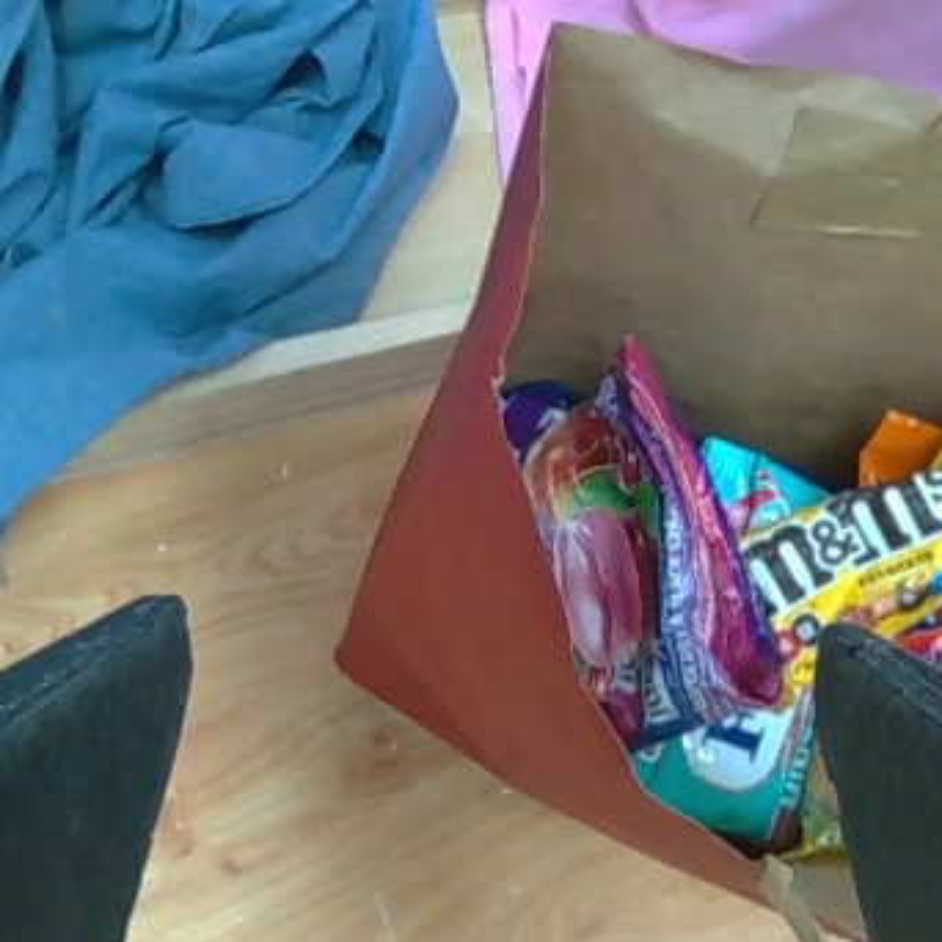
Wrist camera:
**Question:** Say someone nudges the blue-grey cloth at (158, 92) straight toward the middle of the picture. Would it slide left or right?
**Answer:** Right.

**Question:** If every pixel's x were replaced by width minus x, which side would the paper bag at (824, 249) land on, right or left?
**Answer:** Left.

